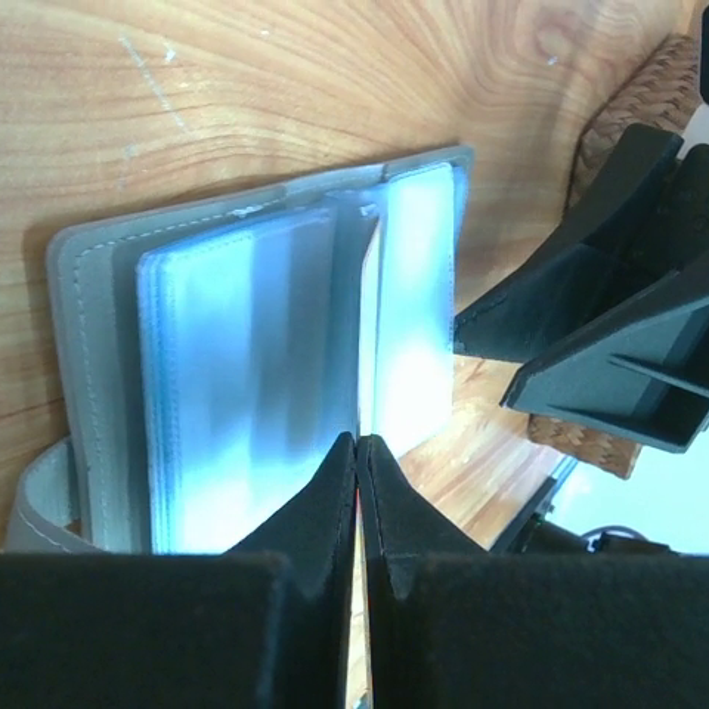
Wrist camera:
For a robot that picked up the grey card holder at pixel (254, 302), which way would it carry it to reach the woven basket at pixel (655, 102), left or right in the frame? Right
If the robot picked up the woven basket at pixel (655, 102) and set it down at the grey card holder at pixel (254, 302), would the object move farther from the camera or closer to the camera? Closer
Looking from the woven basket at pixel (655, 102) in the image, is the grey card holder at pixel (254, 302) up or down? Down
